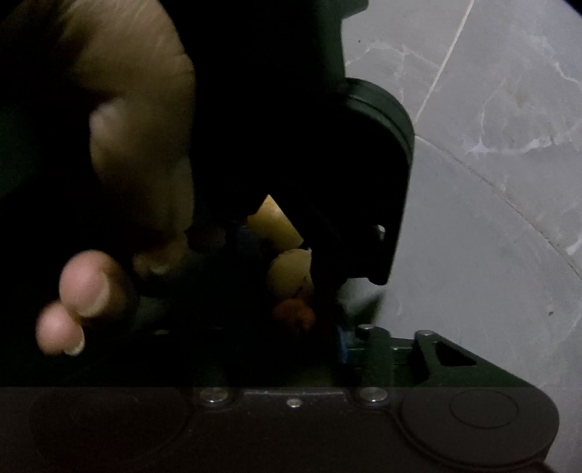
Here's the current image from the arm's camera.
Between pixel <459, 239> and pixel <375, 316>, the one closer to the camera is pixel <459, 239>.
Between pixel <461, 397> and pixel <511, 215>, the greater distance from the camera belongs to pixel <511, 215>.
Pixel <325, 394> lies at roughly 55 mm from the camera.
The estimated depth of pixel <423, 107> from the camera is 157 mm.
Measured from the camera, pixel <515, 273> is 99 mm away.
